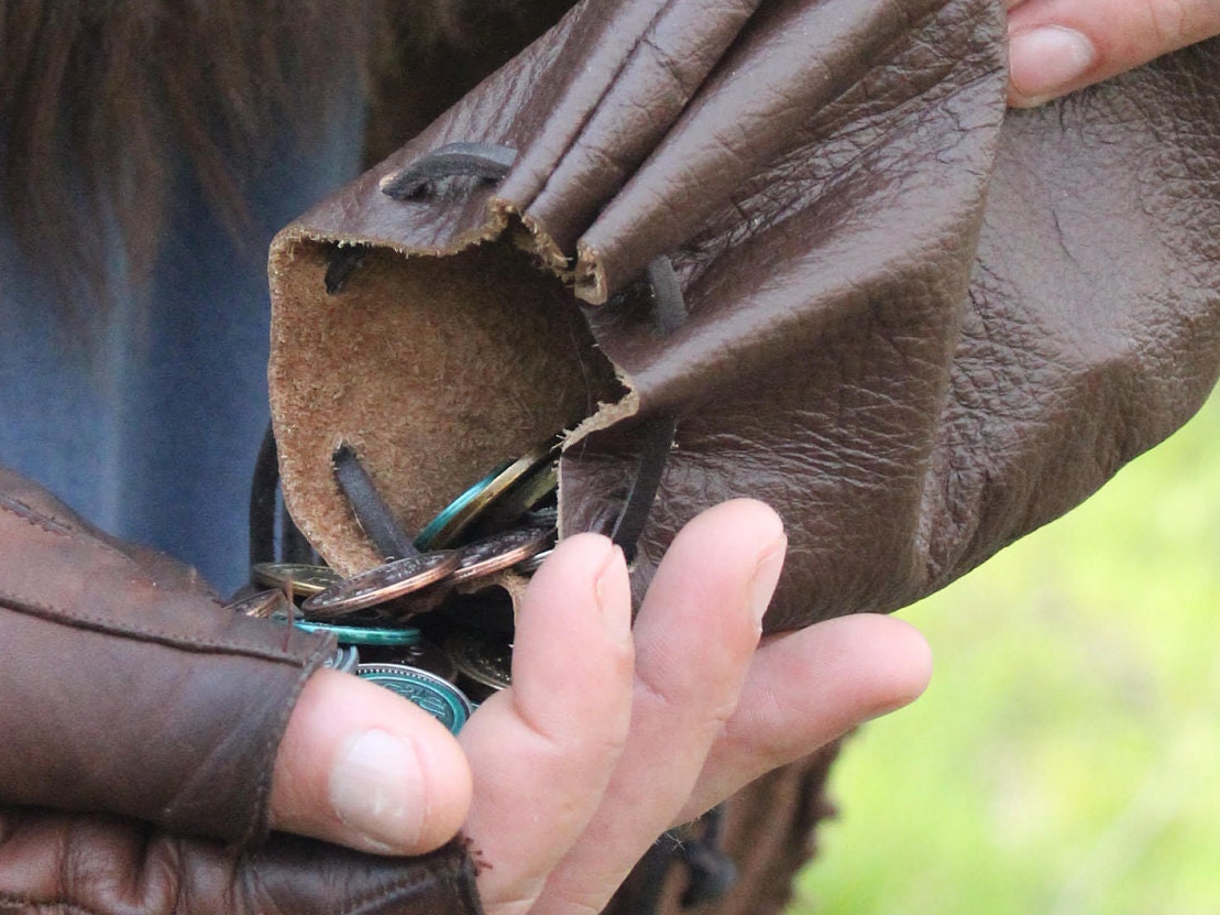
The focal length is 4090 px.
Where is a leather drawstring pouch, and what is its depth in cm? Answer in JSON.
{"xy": [797, 217], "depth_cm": 77.6}
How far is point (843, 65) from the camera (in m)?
0.763
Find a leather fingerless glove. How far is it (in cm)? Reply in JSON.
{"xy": [9, 749], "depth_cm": 71.3}
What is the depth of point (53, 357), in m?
0.883
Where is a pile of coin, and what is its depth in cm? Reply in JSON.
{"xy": [430, 594], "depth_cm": 76.6}
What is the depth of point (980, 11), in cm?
77.0
